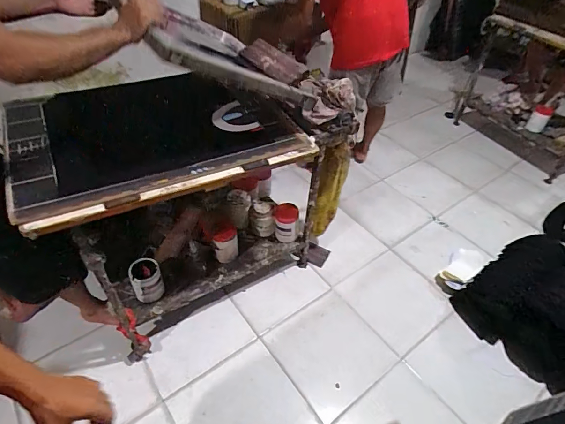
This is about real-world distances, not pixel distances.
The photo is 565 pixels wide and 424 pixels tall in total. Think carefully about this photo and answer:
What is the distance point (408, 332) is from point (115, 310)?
113.9 cm

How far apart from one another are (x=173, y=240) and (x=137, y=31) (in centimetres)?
84.4

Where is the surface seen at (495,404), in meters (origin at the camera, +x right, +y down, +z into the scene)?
(0.781, 0.704, 1.327)

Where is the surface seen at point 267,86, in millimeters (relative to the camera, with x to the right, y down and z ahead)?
(-43, -356, 1027)

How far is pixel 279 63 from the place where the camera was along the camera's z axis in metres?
1.140

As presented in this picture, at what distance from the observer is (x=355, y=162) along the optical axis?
2406 millimetres

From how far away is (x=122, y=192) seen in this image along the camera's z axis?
925 millimetres

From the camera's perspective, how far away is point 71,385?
519 millimetres

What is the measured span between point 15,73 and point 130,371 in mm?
1067

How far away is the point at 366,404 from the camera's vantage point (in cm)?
129.8

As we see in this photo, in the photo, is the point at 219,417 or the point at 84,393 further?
the point at 219,417

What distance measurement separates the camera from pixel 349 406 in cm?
128.8

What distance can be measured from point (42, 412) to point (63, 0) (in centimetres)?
116.3

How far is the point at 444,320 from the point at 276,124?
1.091m

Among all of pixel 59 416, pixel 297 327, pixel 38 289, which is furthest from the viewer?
pixel 297 327

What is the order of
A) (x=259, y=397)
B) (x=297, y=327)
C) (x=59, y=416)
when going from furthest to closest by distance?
(x=297, y=327), (x=259, y=397), (x=59, y=416)

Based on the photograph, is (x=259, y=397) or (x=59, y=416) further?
(x=259, y=397)

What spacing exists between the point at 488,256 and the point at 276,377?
1194mm

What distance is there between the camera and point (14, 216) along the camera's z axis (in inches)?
32.82

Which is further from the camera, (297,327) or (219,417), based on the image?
(297,327)

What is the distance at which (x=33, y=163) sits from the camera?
3.470 ft

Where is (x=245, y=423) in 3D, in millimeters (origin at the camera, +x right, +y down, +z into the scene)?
(-128, 726, 1246)

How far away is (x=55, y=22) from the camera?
115.7 cm
